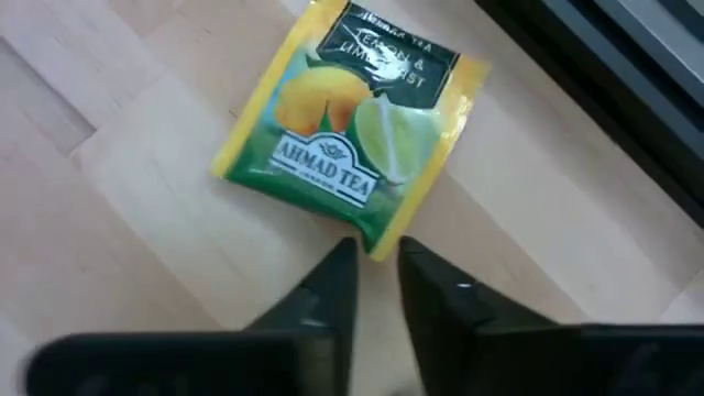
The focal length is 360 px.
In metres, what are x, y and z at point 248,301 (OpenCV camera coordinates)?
(-0.033, 0.034, 0.115)

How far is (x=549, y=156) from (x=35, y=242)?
17.4 cm

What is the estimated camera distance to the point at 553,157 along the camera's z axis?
0.421 ft

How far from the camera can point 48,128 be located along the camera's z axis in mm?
115

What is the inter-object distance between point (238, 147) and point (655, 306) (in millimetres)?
152

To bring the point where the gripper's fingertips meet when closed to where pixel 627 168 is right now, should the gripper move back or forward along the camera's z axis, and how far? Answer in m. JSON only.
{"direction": "forward", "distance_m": 0.021}

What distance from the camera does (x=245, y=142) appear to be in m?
0.112

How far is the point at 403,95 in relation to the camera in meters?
0.114

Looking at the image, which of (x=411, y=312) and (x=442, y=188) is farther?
(x=442, y=188)

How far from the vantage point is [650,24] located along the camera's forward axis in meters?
0.122

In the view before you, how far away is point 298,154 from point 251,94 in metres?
0.030

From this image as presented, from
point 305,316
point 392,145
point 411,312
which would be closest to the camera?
point 305,316

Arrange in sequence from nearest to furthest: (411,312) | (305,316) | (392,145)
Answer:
(305,316) → (411,312) → (392,145)

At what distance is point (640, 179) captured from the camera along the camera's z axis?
13.0 centimetres

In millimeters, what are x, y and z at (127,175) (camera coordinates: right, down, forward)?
(-73, -7, 115)

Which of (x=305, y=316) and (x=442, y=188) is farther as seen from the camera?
(x=442, y=188)

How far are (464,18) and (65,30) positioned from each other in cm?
13.7

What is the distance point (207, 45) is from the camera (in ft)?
0.398

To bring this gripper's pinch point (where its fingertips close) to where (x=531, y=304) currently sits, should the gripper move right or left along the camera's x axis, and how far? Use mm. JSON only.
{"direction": "right", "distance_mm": 51}

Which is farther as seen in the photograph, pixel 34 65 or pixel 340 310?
pixel 34 65

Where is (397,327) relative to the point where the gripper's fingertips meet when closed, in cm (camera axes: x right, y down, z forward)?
(0.5, 2.4, 0.9)

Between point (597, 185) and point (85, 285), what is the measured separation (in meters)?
0.176

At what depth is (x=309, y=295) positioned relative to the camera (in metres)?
0.069

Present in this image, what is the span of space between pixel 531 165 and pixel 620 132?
0.035m

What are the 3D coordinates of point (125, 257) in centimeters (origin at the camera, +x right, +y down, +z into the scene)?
(-7.2, 1.9, 11.3)

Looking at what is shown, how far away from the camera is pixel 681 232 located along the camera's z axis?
0.421 feet

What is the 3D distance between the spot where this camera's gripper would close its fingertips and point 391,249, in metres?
0.003
